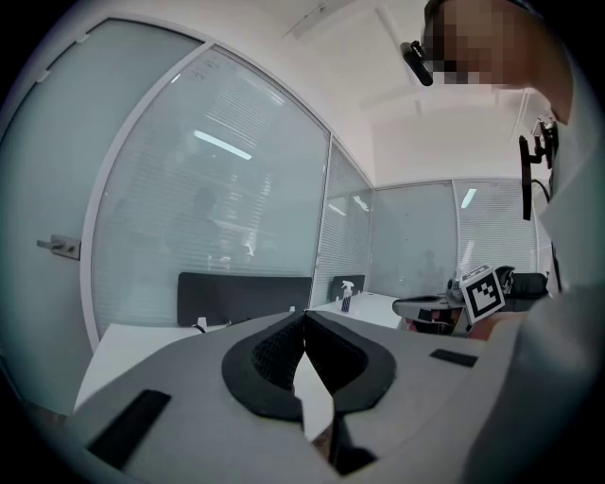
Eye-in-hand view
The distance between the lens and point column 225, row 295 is 0.586m.
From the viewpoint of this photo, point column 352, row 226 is 1.507m away.
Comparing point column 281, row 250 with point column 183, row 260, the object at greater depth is point column 281, row 250.
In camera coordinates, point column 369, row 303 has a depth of 1.288m.
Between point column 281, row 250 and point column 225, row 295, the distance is 0.397m.
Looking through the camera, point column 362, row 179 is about 1.755m away.
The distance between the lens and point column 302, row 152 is 0.954m.
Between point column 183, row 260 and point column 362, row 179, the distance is 2.030m.
